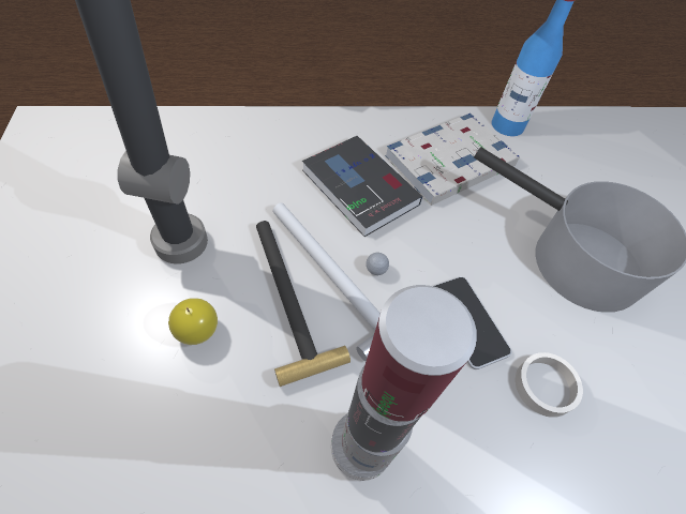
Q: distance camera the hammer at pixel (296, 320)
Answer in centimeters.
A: Around 69.2cm.
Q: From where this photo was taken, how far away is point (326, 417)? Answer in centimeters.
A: Around 63.8cm.
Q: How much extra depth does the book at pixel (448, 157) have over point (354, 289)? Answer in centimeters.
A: Around 18.9cm.
